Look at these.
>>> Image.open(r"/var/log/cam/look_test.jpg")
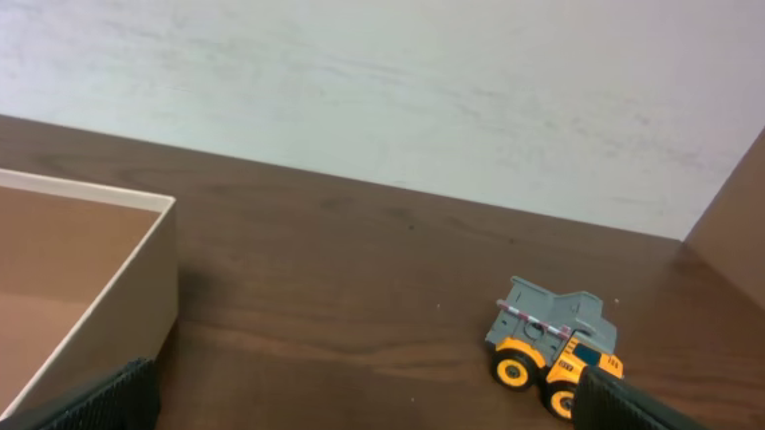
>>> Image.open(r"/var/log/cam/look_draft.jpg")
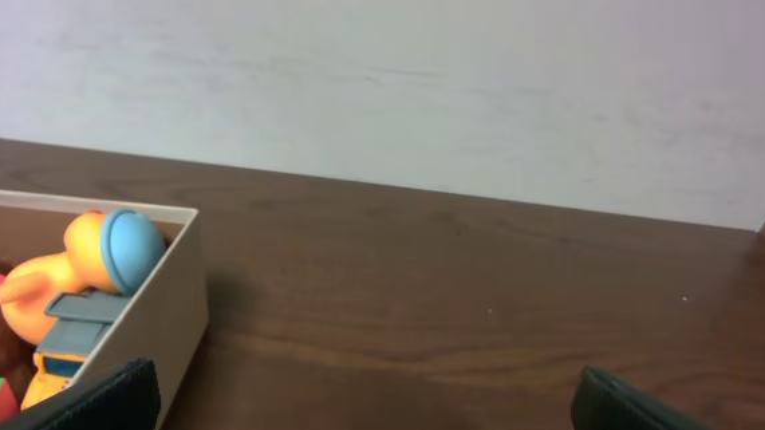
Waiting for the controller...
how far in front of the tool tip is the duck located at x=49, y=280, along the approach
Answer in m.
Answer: 0.139 m
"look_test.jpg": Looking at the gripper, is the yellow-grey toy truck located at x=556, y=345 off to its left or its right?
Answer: right
